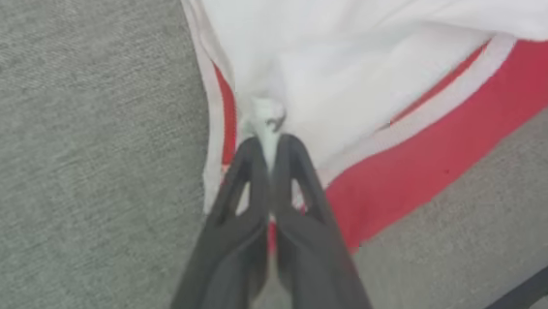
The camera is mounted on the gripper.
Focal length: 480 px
**Question:** How far away from the viewer does point [428, 106] sit? Tell me briefly.
**Answer:** The camera is separated from point [428, 106] by 0.16 m.

**Question:** What's the camera depth reading for point [292, 35]? Tell me briefly.
**Answer:** Point [292, 35] sits 0.15 m from the camera.

**Question:** From the camera, how far is point [40, 295]? Tell me briefly.
**Answer:** The depth of point [40, 295] is 0.16 m.

**Question:** What depth does the camera see point [106, 249] at? Tell me briefly.
**Answer:** The estimated depth of point [106, 249] from the camera is 0.16 m.

